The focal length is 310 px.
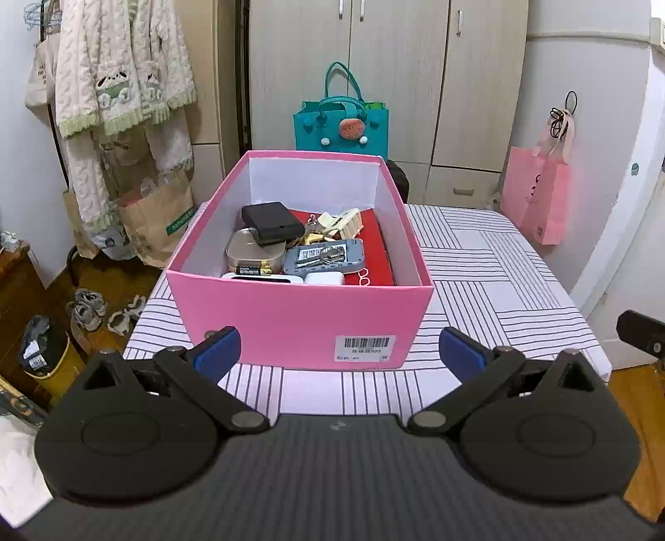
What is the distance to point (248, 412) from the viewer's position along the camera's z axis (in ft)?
0.200

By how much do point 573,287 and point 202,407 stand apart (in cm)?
100.4

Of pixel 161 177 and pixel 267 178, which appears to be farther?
pixel 161 177

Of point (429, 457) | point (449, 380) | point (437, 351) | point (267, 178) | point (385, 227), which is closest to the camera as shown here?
point (429, 457)

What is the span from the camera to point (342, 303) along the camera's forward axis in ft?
0.731

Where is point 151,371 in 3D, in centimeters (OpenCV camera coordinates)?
(-5.7, 3.5, 7.9)

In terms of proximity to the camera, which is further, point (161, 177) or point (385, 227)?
point (161, 177)

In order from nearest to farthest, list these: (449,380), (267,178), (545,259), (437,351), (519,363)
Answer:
(519,363) < (449,380) < (437,351) < (267,178) < (545,259)

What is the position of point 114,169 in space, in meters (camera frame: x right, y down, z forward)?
(-1.084, -0.430, 1.182)

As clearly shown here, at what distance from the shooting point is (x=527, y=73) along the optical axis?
3.054ft

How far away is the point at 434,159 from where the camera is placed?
1.171 m

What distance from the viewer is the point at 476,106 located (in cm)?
102.7

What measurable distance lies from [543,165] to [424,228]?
67.3 centimetres

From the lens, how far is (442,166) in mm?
1191

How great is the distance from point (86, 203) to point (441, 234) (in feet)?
3.320

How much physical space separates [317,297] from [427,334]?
6.55 inches

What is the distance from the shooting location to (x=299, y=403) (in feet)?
0.824

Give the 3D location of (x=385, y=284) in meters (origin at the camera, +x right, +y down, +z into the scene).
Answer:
(0.053, 0.028, 0.335)

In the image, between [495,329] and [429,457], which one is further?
[495,329]

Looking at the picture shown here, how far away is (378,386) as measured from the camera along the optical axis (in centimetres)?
27.1

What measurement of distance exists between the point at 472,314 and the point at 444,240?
0.531ft

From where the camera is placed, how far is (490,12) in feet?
2.564

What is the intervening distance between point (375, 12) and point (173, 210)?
1.052m
